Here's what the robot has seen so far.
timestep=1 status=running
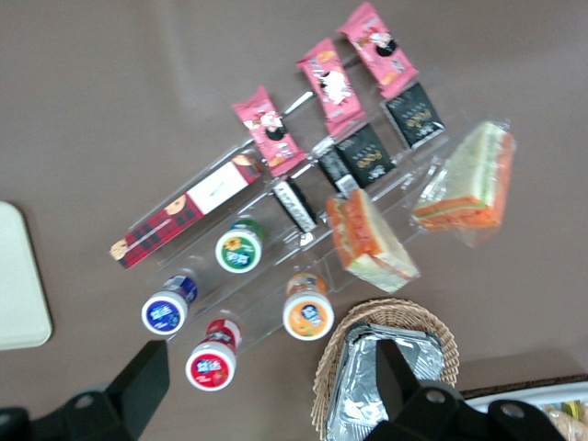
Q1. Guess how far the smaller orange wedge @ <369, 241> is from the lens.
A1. About 35.9 centimetres from the camera.

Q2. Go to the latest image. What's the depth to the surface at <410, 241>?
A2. The surface at <410, 241> sits about 61.3 centimetres away.

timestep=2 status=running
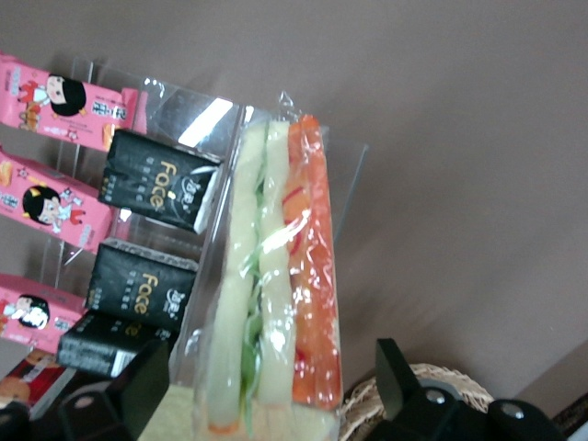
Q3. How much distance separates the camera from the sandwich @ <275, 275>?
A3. About 14.8 centimetres from the camera.

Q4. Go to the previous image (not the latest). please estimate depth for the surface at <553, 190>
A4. Looks like 59.7 centimetres.

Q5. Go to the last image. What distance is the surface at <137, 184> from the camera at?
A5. Around 23.9 centimetres.

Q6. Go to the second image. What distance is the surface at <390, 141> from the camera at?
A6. I'd estimate 35.6 centimetres.

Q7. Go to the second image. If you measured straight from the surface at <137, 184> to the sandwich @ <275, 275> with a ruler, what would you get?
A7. ~14.1 centimetres

